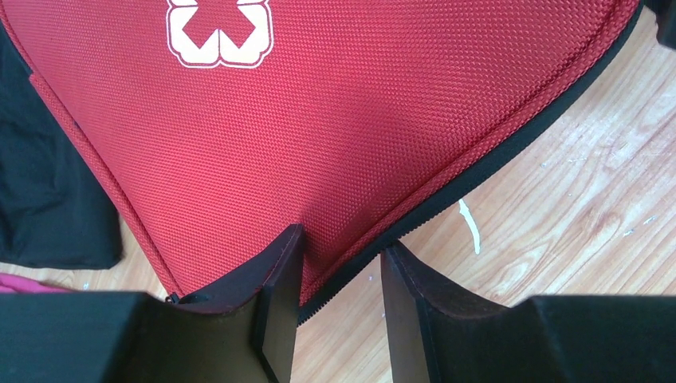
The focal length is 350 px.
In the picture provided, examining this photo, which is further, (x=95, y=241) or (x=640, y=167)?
(x=95, y=241)

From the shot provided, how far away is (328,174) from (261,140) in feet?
0.11

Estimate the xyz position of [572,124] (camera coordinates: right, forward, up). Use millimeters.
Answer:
(122, 182, 37)

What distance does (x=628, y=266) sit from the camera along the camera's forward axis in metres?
0.18

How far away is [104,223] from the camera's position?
0.980 feet

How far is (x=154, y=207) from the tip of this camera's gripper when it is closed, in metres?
0.10

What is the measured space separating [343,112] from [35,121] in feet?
1.11

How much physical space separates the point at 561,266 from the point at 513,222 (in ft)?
0.11

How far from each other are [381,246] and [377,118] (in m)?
0.05

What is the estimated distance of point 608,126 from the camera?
0.18m

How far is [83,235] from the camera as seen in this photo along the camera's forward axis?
30.1 centimetres

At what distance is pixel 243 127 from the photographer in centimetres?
14.6

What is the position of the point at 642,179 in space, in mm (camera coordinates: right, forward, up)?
(152, 173, 8)

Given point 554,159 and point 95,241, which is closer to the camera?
point 554,159

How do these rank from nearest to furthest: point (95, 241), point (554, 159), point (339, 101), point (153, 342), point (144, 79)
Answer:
1. point (153, 342)
2. point (339, 101)
3. point (144, 79)
4. point (554, 159)
5. point (95, 241)

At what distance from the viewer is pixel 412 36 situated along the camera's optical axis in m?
0.12

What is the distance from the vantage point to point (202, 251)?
0.529ft

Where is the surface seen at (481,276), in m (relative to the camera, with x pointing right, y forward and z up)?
(0.082, 0.205, -0.049)

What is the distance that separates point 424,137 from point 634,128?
0.439ft

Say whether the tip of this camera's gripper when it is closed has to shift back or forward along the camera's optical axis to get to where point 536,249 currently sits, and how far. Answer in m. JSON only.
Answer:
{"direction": "forward", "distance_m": 0.044}

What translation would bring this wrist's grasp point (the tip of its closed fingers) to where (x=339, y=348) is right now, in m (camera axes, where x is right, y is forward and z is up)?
(-0.002, 0.093, -0.090)

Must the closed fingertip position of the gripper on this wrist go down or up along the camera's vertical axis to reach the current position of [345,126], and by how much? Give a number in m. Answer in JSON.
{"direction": "up", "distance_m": 0.044}

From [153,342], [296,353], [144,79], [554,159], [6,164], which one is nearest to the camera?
[153,342]

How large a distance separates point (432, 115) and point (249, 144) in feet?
0.25

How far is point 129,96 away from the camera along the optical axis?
16.6cm

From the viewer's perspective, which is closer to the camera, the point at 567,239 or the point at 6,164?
the point at 567,239

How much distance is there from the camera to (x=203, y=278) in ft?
0.53
